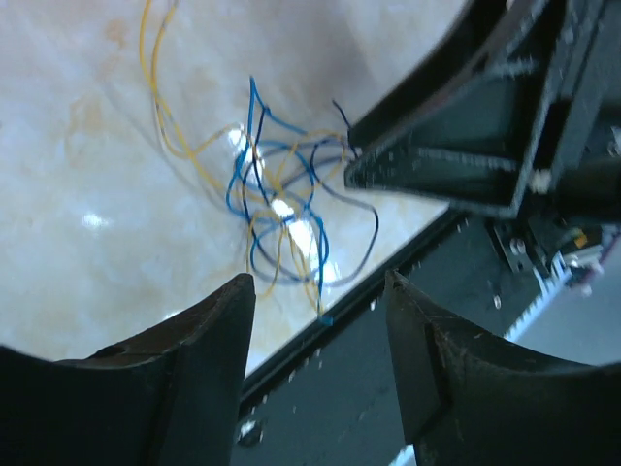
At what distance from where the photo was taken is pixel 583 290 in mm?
387

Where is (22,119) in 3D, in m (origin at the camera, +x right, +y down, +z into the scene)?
(-0.145, -0.056, 0.186)

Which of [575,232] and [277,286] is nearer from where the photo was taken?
[277,286]

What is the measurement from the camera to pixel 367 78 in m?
0.272

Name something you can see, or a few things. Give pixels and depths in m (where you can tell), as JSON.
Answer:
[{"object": "black rail", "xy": [330, 388], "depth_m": 0.268}, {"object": "cables", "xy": [282, 209]}]

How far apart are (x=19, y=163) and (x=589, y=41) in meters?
0.251

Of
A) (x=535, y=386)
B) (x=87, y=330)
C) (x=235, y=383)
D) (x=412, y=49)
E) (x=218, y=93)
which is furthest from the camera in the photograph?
(x=412, y=49)

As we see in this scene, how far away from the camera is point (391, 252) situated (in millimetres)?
290

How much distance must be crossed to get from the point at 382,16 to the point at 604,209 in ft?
0.777

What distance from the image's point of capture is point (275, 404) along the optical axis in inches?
9.90

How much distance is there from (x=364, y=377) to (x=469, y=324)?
8.05 inches

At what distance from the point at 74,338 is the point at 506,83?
0.241m

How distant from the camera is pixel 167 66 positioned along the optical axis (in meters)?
0.214

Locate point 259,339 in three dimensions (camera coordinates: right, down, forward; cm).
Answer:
(-3.6, 6.9, 24.7)

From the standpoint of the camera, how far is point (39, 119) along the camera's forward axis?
7.45 inches

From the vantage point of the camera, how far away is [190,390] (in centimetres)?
7.7

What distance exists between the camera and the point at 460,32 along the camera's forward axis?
7.49 inches

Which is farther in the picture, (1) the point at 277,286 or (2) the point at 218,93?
(1) the point at 277,286
